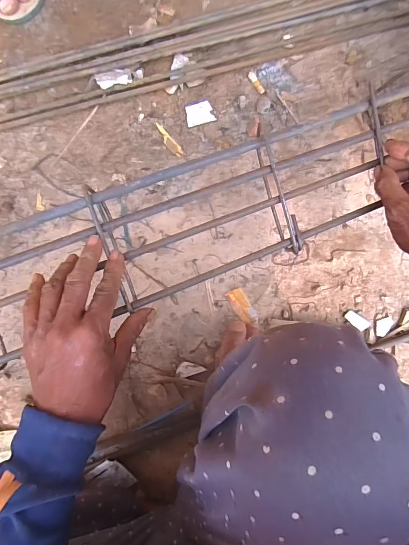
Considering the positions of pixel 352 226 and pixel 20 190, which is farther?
pixel 352 226

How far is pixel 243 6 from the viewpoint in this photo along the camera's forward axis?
548 millimetres

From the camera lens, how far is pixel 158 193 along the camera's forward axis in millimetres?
562

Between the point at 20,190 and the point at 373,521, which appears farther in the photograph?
the point at 20,190

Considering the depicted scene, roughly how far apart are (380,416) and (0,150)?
596 millimetres

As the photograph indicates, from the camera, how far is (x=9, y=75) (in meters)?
0.51

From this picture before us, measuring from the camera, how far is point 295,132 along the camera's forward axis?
0.37 meters

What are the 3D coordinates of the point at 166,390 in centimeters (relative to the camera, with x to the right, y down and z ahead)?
(-6.2, 19.3, 56.3)

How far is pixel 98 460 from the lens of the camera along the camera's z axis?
1.807 ft

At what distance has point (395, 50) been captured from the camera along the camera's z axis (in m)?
0.60

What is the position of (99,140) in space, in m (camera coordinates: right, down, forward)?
(-0.167, -0.210, 0.549)

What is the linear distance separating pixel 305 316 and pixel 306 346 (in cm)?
42.4

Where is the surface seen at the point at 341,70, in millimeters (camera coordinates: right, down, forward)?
(232, -343, 585)

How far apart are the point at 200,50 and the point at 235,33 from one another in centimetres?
6.0

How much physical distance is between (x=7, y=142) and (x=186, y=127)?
27.8cm

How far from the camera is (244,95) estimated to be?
22.56 inches

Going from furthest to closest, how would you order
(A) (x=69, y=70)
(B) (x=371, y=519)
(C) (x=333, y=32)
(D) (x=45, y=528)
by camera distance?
1. (C) (x=333, y=32)
2. (A) (x=69, y=70)
3. (D) (x=45, y=528)
4. (B) (x=371, y=519)

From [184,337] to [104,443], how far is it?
0.692ft

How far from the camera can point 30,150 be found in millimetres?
536

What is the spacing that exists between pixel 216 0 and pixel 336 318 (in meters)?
0.56

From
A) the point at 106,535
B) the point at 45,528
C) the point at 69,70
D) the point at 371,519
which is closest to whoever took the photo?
the point at 371,519

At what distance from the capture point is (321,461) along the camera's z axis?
151 mm

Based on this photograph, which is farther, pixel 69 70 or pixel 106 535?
pixel 69 70
